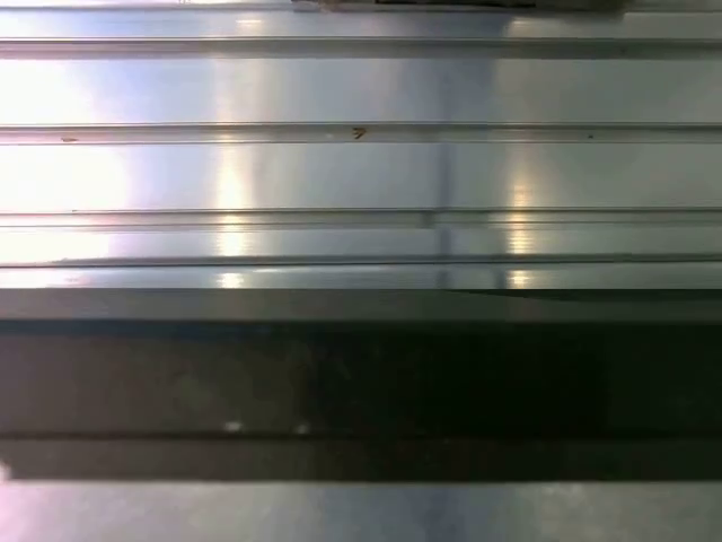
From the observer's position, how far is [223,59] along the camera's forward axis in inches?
8.39

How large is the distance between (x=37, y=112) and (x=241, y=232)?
111 millimetres

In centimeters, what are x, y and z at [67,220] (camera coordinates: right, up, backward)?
(-14.0, 2.7, -21.2)

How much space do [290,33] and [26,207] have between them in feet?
0.49

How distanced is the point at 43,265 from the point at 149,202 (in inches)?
2.40

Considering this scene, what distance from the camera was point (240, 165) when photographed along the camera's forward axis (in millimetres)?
215

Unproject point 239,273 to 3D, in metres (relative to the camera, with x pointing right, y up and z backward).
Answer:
(-0.058, 0.002, -0.219)

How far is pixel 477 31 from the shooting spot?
213 millimetres

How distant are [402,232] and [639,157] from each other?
120 millimetres

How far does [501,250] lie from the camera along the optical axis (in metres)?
0.22

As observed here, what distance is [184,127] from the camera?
8.43 inches

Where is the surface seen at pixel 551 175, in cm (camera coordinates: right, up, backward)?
(9.3, 4.9, -21.5)

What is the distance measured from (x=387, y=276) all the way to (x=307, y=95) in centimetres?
9.5

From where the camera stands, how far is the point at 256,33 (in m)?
0.21

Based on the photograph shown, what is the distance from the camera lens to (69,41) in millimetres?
208

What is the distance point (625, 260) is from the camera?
0.718 feet

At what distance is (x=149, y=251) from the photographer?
8.47 inches

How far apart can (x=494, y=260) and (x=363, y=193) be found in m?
0.07
